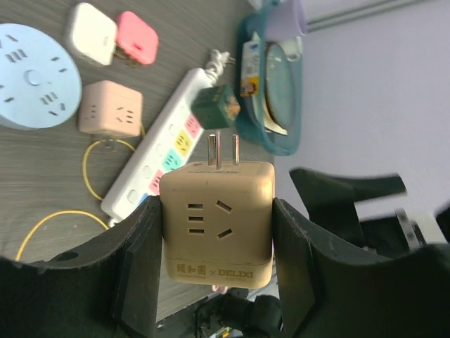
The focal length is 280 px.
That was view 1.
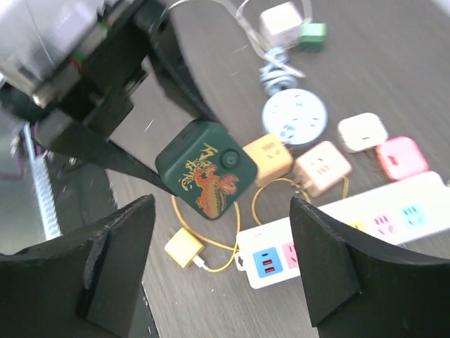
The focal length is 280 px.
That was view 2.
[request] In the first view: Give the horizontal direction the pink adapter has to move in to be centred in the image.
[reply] right
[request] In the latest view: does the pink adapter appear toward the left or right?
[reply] right
